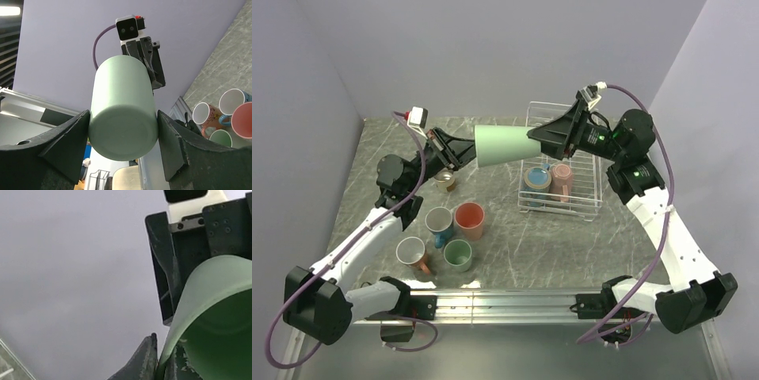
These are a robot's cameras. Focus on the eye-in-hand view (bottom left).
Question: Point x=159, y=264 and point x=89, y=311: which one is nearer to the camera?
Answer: Point x=159, y=264

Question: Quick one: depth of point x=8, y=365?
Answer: 76.2 centimetres

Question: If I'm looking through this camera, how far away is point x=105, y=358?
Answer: 83.0 centimetres

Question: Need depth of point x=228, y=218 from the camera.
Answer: 31.0 centimetres

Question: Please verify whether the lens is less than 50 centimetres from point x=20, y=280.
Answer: No

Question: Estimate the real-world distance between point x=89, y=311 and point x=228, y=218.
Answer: 54.7 centimetres

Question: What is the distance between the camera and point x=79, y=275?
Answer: 80.4 centimetres

